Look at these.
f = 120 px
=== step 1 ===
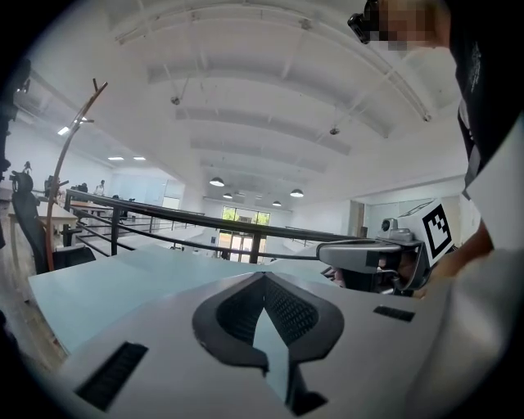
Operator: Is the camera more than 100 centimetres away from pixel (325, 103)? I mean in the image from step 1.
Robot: yes
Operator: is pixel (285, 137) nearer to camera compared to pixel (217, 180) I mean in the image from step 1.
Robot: yes
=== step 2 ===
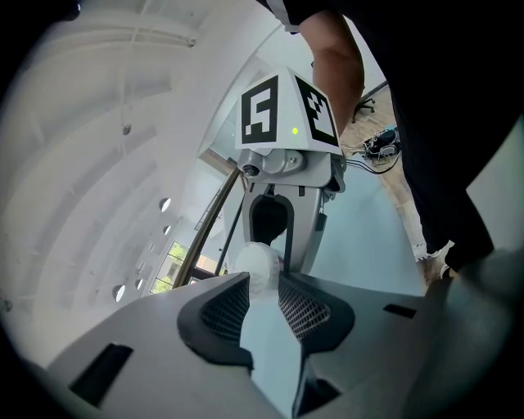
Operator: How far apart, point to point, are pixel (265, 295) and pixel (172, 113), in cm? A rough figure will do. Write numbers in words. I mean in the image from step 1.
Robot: four hundred seventy-seven centimetres
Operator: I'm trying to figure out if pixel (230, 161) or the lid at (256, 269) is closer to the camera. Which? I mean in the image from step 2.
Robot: the lid at (256, 269)
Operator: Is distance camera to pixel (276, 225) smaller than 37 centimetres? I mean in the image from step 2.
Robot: yes
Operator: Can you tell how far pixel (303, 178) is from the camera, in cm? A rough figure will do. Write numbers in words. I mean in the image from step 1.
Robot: five hundred fifty-four centimetres
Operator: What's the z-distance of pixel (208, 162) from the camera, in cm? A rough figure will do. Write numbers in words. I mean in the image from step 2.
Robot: four hundred thirty-eight centimetres
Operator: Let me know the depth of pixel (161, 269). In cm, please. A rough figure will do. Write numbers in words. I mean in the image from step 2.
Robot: four hundred sixty-seven centimetres
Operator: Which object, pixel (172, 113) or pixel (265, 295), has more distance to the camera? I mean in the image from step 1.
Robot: pixel (172, 113)
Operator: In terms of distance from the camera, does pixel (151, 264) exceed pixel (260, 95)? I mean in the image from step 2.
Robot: yes
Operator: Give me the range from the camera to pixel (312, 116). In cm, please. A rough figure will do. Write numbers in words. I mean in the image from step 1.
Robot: two hundred sixty-five centimetres
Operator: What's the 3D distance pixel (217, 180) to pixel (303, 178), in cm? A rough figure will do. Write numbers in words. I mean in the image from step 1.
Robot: three hundred eighty centimetres
